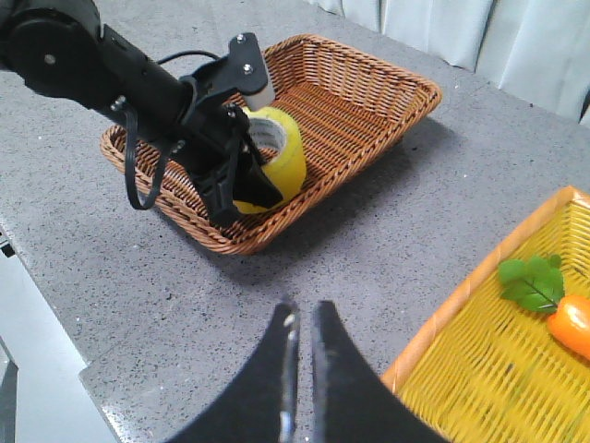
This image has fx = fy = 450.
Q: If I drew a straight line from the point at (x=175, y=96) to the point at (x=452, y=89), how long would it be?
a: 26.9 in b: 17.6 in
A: b
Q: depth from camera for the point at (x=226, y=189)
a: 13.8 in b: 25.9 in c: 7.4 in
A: a
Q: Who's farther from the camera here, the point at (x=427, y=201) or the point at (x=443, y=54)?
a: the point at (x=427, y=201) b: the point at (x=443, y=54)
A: b
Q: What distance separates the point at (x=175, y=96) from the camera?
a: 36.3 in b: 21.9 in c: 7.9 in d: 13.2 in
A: d
